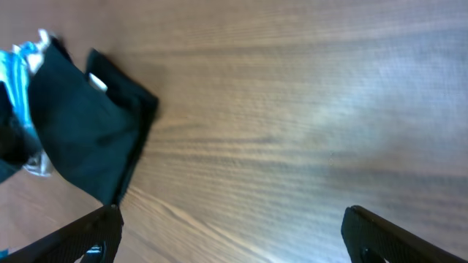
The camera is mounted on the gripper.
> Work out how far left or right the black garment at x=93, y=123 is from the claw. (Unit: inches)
Something like 7.9 inches to the left.
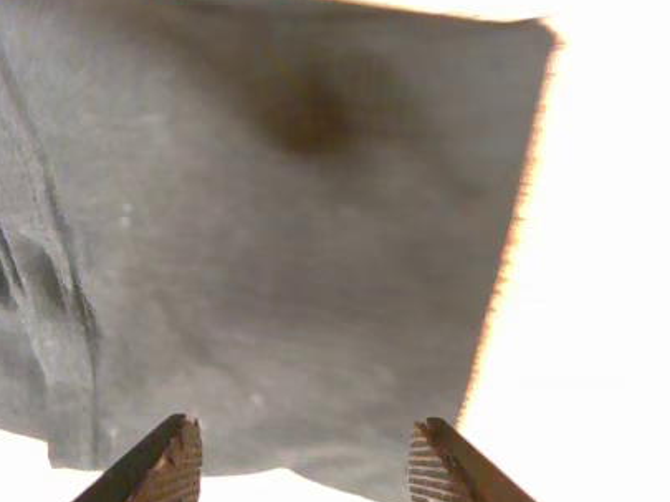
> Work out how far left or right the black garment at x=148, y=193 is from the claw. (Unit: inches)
Something like 2.2 inches to the left.
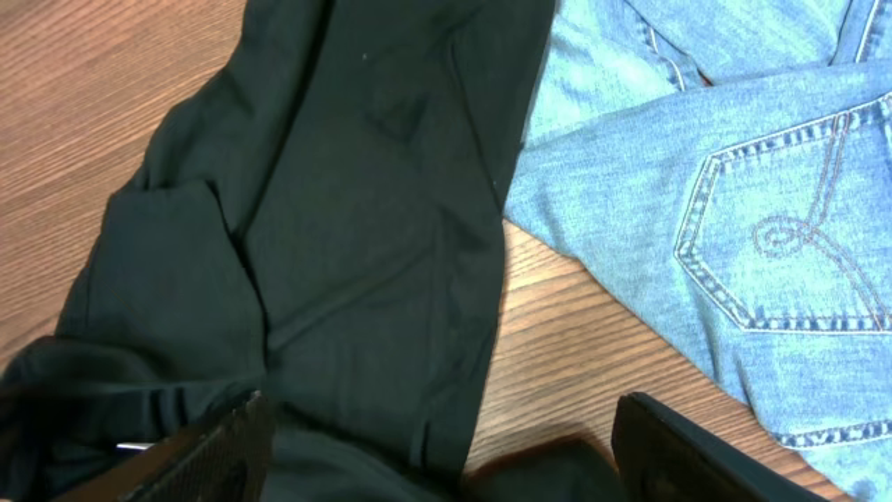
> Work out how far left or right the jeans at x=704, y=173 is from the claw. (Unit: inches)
Something like 6.4 inches to the right.
